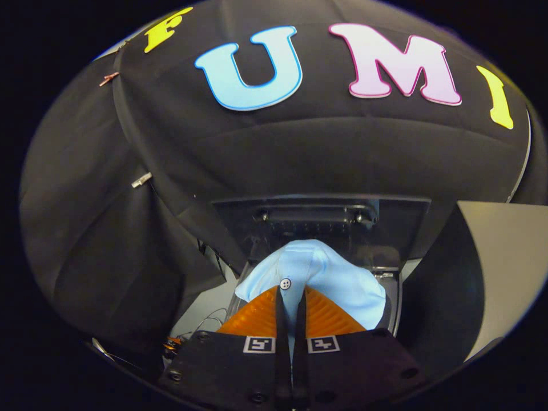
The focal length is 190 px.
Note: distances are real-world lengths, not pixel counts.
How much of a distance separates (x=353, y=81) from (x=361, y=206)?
0.402 meters

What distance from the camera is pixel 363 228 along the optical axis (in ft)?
0.896

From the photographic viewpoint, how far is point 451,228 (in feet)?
0.575

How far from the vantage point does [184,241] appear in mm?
966

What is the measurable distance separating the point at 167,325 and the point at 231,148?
1.414 metres

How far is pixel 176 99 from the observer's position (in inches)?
19.93

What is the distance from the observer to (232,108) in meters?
0.504

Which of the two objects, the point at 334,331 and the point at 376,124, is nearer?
the point at 334,331

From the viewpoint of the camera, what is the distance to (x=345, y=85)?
1.220 ft

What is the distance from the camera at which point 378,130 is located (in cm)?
43.0

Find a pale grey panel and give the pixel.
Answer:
(505, 268)

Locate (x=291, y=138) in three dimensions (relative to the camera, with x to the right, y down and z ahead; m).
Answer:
(0.050, -0.232, 0.534)

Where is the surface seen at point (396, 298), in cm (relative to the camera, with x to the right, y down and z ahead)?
(24.1, 21.4, 26.9)

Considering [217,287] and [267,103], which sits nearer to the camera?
[267,103]

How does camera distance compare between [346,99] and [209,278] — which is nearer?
[346,99]

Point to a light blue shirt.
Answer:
(322, 274)

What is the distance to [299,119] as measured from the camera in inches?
19.07

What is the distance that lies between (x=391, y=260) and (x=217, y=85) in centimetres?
71.6

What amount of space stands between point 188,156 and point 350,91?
63.3cm
